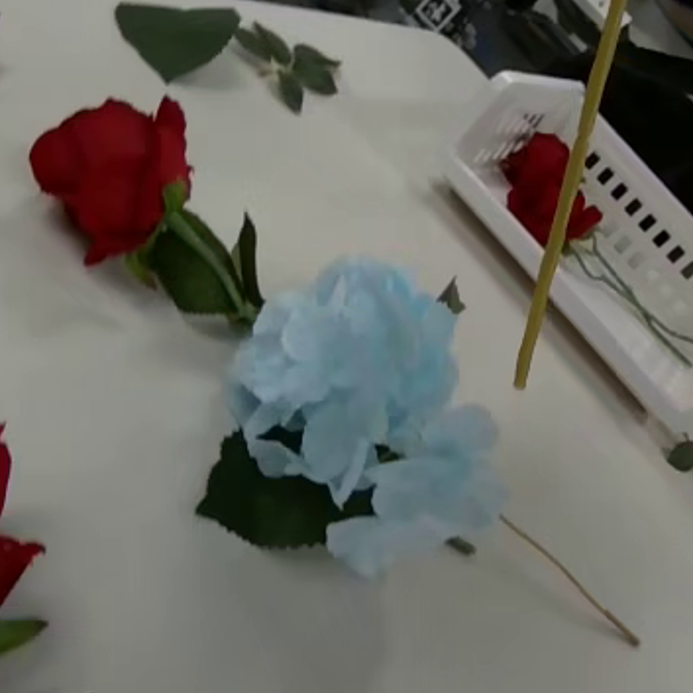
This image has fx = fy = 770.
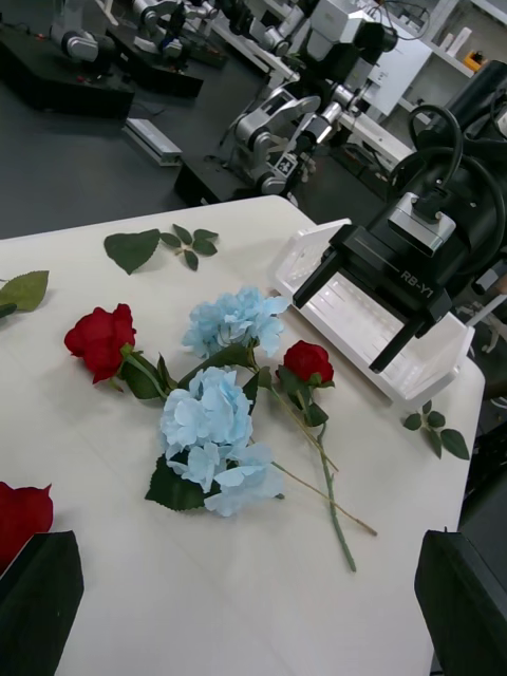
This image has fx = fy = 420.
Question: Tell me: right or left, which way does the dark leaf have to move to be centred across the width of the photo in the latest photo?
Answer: Right.

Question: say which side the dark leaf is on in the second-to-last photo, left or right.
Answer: Left.

